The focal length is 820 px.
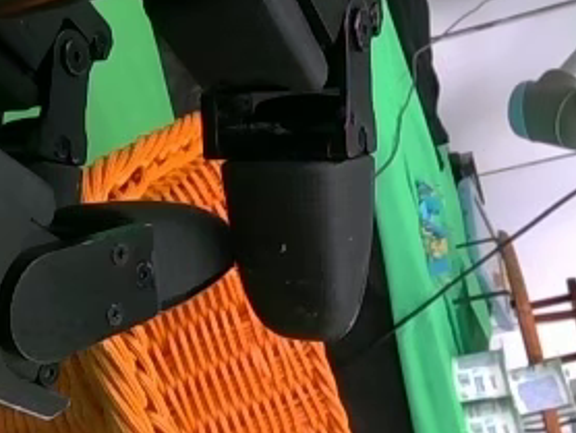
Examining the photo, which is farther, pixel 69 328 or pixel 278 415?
pixel 278 415

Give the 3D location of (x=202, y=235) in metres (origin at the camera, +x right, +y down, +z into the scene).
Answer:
(-0.015, 0.003, 0.137)

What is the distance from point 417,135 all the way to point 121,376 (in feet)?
2.867

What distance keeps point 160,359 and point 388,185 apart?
53.1 centimetres

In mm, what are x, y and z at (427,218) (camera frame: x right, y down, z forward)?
(166, 1, 977)

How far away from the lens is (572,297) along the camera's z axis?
3.768 ft

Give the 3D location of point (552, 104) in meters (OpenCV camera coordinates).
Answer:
(0.469, -0.200, 1.441)

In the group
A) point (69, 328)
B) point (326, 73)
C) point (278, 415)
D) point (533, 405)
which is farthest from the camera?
point (533, 405)

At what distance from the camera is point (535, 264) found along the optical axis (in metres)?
2.016

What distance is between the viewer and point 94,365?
211mm

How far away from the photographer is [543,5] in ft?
5.810

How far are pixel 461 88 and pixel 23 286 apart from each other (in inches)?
73.25

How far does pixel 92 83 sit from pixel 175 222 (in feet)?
1.004

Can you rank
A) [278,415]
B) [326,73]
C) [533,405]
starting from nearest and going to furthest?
[326,73], [278,415], [533,405]

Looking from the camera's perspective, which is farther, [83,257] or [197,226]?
[197,226]

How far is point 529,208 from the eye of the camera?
6.455ft

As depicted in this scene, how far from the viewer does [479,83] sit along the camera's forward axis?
73.56 inches

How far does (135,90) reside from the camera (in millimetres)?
470

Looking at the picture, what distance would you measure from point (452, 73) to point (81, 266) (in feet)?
6.035

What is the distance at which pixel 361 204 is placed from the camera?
137mm

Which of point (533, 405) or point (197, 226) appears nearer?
point (197, 226)

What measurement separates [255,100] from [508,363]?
3.066ft

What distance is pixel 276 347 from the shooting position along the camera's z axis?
40.1 centimetres
